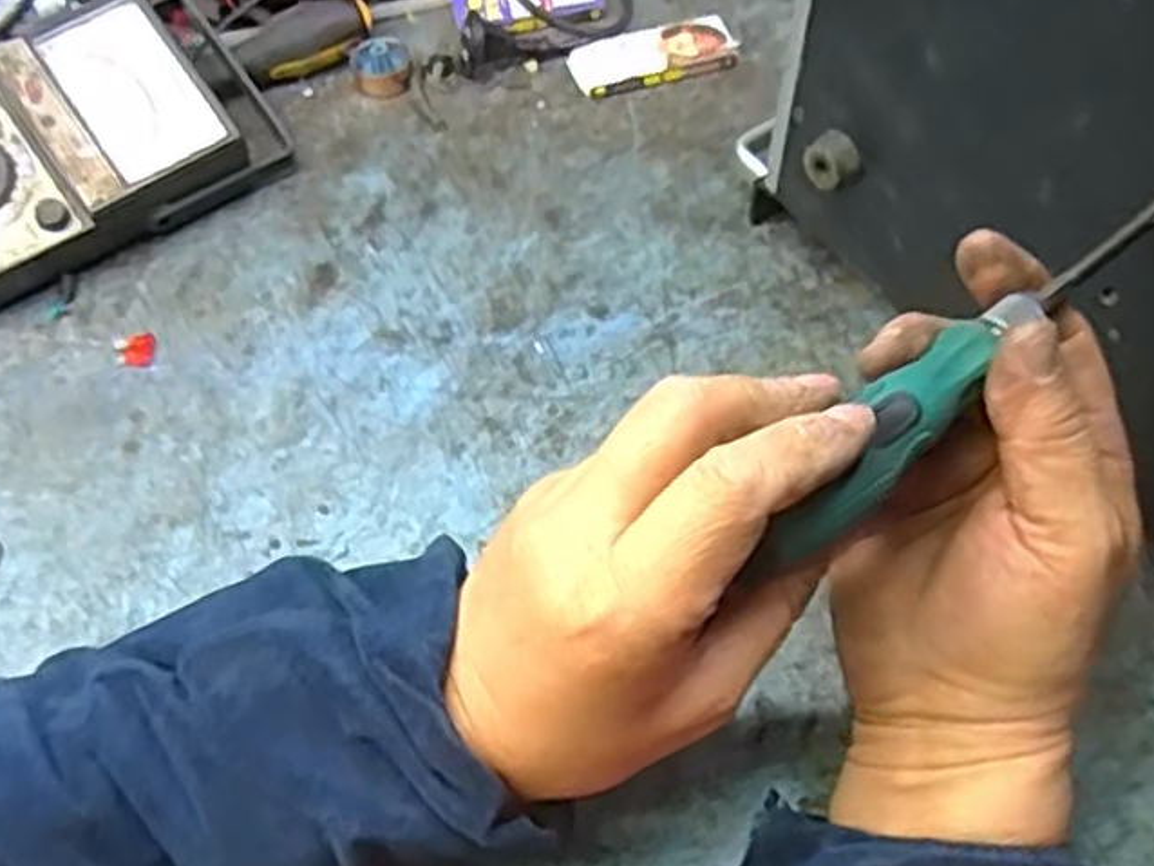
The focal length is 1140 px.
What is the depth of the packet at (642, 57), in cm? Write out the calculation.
Endpoints: (570, 76), (735, 37)
Actual size ≈ 9.8 cm
Size in pixels = √((735 − 570)² + (76 − 37)²) = 170 px
Distance from the camera = focal length × actual size / size in pixels = 1140 × 9.8 / 170 = 65.7 cm
